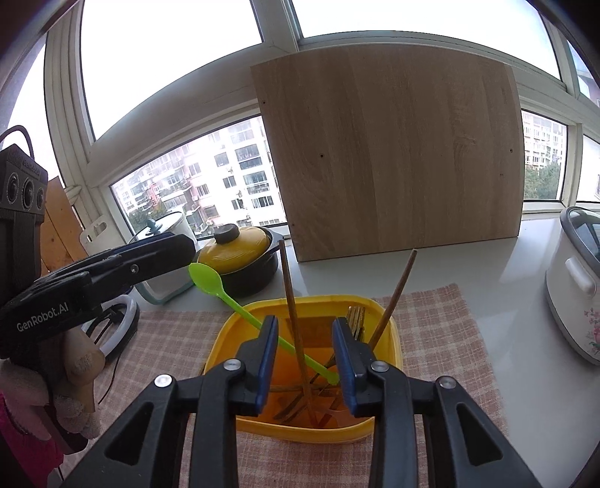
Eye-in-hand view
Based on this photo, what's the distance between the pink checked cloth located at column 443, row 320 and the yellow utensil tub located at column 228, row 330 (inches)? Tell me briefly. Approximately 11.5in.
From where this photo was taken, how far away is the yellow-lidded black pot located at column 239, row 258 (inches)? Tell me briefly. Estimated at 15.5in.
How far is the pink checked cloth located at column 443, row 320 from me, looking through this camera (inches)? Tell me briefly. Depth: 11.4in.
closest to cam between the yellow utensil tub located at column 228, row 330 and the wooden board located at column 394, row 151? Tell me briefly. Closer: the yellow utensil tub
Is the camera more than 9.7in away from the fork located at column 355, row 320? no
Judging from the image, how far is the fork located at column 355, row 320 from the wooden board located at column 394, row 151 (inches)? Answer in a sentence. The distance is about 12.5in.
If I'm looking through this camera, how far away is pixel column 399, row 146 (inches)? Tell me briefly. Approximately 13.5in.
